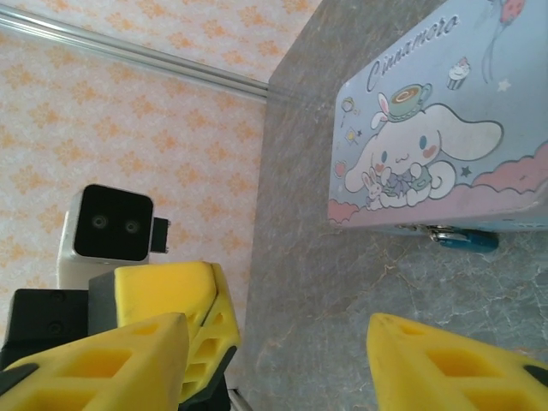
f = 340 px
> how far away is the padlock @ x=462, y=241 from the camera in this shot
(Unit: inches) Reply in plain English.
The padlock @ x=462, y=241 sits about 8.4 inches away.
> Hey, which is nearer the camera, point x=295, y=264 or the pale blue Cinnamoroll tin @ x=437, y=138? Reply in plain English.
The pale blue Cinnamoroll tin @ x=437, y=138 is closer to the camera.
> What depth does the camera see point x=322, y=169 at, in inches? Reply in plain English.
I'd say 18.8 inches.
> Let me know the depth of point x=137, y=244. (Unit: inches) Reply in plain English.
I'd say 7.7 inches.
